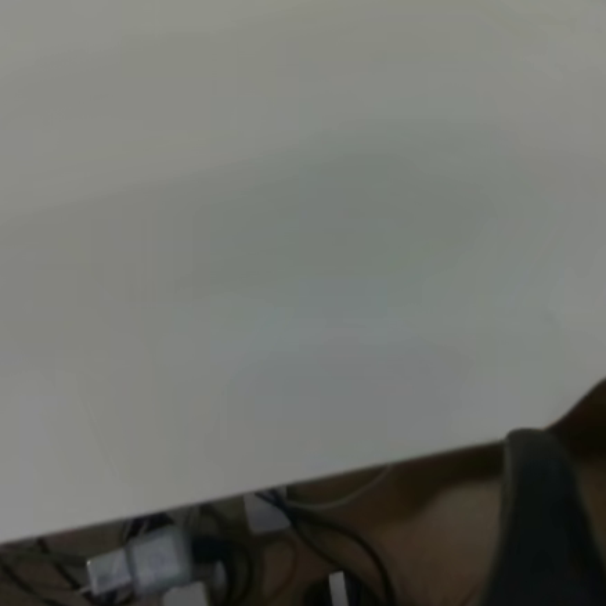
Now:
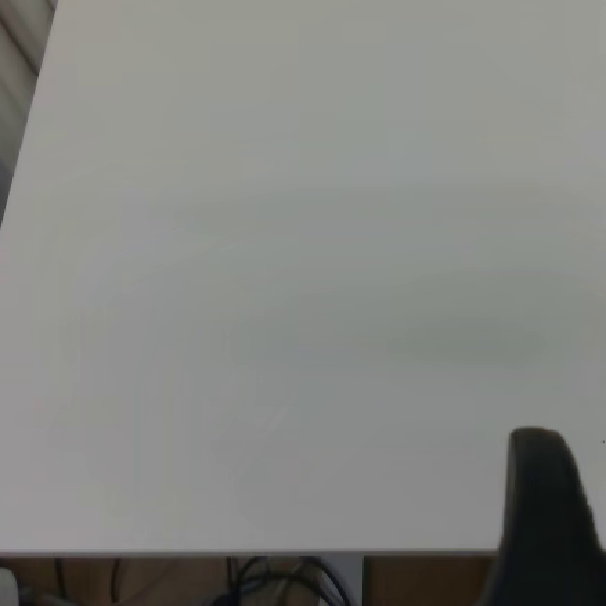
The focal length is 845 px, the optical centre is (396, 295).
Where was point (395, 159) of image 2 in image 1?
[231, 62]
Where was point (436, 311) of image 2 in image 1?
[305, 226]
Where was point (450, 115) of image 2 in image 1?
[283, 2]
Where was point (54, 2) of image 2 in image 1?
out of view
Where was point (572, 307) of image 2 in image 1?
[443, 200]
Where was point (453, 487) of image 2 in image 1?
[351, 405]
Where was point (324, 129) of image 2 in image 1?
[145, 36]
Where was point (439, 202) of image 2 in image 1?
[288, 105]
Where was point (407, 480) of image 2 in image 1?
[305, 407]
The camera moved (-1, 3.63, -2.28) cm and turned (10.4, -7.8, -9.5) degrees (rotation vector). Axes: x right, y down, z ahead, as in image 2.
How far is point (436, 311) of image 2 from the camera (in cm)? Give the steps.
In image 1: (305, 226)
Lens distortion: small
With the camera's turn undone = (305, 226) rotated by (-10.4, 7.8, 9.5) degrees = (420, 375)
Parallax in y = 375 - 311 = 64 px
Pixels from centre = 375 - 295 = 80 px
Depth = (focal length · move down - pixels from centre · move ahead) / parallax = (845 · 3.63 - 80 · (-2.28)) / 64 = (3067.35 - (-182.4)) / 64 = 3249.75 / 64 = 50.8 cm
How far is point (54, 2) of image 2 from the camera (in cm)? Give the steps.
In image 1: out of view, so can't triangulate
Depth by eye ≈ 74.1 cm
